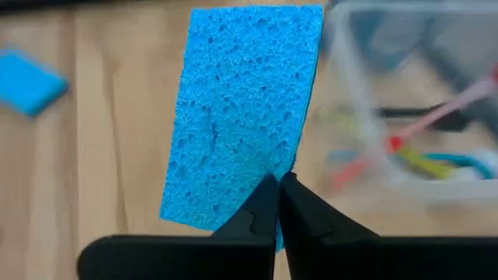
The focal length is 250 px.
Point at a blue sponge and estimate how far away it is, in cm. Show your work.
Pixel: (32, 85)
Opposite edges: (11, 107), (36, 64)
Span in pixels = sqrt((36 - 11)^2 + (107 - 64)^2) = 50 px
Actual span ≈ 6.0 cm
Depth = focal length * actual span / span in pixels = 250 * 6.0 / 50 = 30.0 cm
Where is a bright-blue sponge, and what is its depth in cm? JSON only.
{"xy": [247, 77], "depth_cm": 10.9}
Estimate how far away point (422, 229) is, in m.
0.276
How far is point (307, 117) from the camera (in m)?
0.328
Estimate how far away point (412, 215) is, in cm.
28.2
